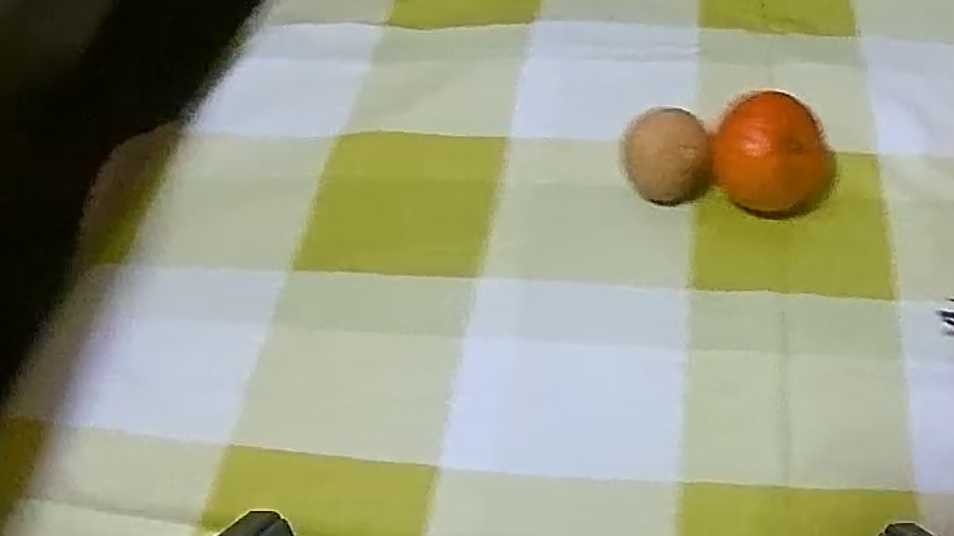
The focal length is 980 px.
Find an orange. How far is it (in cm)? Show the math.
Pixel: (769, 153)
Endpoints: (771, 91), (771, 214)
Size in pixels = 214 - 91 = 123 px
Actual size ≈ 3.4 cm
Depth = focal length × actual size / size in pixels = 980 × 3.4 / 123 = 27.1 cm
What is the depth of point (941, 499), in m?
0.219
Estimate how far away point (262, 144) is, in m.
0.307
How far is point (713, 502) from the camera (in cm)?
22.3
